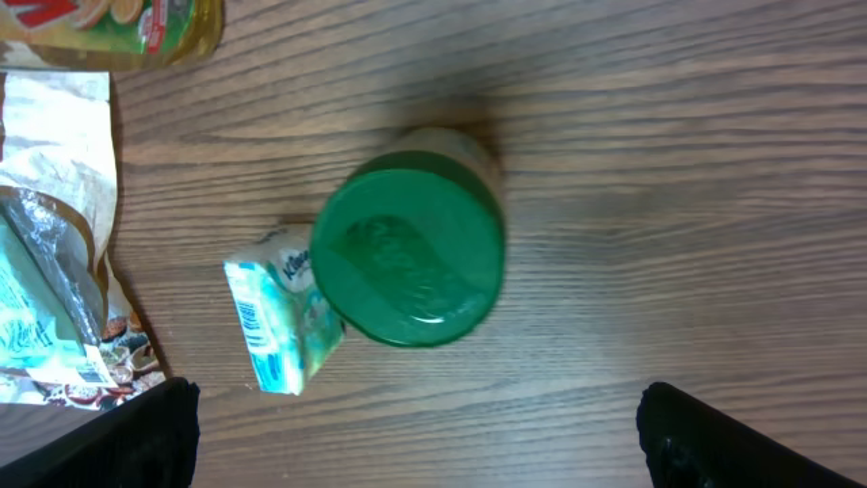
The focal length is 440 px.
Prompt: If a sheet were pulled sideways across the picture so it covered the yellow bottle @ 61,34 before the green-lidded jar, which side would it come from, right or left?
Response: left

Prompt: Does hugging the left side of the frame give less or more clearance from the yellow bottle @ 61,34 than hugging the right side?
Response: less

